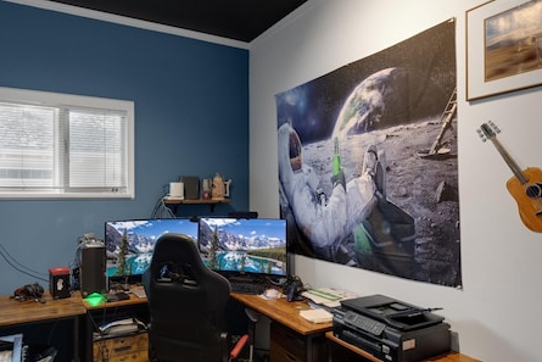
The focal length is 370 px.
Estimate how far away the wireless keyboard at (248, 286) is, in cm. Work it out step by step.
Edge pixels: (228, 281), (267, 285)
Physical span ≈ 29.4 cm
Apparent span = √((267 - 228)² + (285 - 281)²) = 39 px
Depth = focal length · physical span / apparent span = 370 · 29.4 / 39 = 278.9 cm
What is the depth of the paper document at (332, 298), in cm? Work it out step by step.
Edge pixels: (305, 290), (353, 297)
Physical span ≈ 32.1 cm
Apparent span = √((353 - 305)² + (297 - 290)²) = 49 px
Depth = focal length · physical span / apparent span = 370 · 32.1 / 49 = 242.4 cm
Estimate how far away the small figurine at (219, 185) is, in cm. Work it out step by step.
Edge pixels: (218, 173), (218, 200)
Physical span ≈ 25.4 cm
Apparent span = 200 - 173 = 27 px
Depth = focal length · physical span / apparent span = 370 · 25.4 / 27 = 348.1 cm
